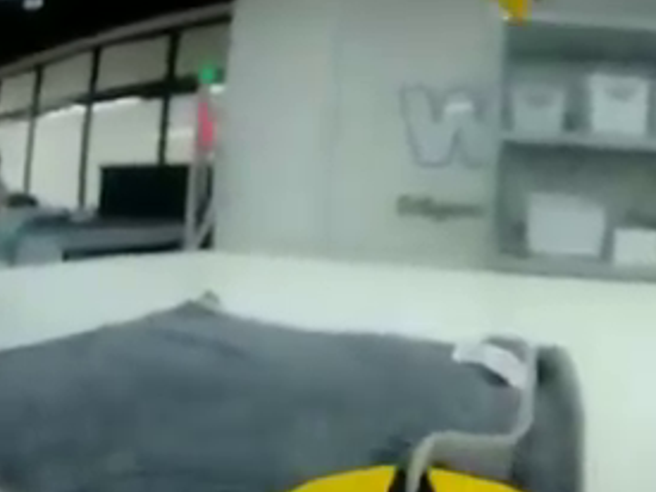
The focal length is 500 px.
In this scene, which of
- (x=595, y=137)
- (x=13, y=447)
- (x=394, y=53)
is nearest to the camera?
(x=13, y=447)

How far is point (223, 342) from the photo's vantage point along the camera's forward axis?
0.39 meters

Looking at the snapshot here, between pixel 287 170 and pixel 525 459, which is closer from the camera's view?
pixel 525 459

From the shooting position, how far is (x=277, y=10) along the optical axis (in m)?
2.94

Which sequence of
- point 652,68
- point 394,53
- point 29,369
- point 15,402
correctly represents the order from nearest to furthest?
point 15,402, point 29,369, point 652,68, point 394,53

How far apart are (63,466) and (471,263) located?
8.803 feet

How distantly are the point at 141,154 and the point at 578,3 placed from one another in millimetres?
3593

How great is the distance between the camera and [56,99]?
465.0 cm

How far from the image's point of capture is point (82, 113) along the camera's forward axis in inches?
176.83

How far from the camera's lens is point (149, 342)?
37.7cm

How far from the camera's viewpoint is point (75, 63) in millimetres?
4546

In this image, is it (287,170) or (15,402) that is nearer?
(15,402)

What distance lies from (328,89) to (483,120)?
91.1 cm

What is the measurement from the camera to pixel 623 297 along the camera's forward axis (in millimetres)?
767

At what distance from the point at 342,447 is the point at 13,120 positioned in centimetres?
618.9

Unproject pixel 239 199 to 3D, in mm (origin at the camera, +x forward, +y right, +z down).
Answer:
(3046, -539, -279)

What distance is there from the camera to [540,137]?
198.6 cm

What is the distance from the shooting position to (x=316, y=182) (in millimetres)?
2920

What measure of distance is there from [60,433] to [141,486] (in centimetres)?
6.7

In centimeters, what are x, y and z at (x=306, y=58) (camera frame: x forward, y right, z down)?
(290.2, -14.9, -112.0)

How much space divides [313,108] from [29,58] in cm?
395.6

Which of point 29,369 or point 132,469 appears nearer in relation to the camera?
point 132,469

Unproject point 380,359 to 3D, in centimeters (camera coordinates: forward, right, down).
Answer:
(35.8, 3.7, 8.2)
